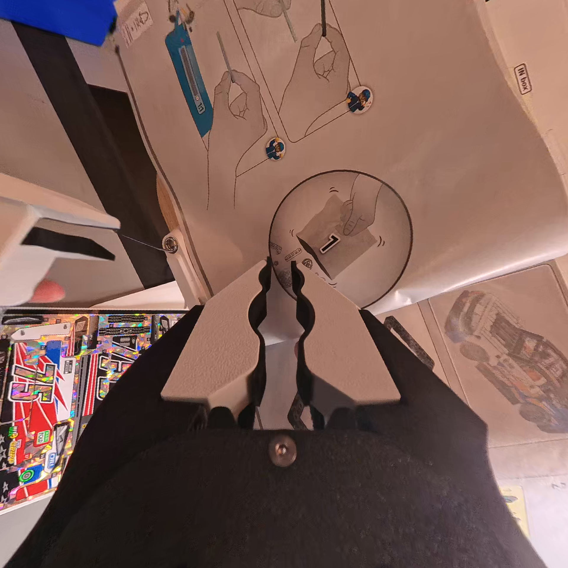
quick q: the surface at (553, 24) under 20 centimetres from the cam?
Yes.
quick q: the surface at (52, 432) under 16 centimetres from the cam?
No.
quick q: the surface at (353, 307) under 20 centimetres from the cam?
Yes.
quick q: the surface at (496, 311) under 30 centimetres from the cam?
Yes.
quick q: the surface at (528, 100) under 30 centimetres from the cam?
Yes.
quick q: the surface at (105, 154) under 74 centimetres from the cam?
Yes.
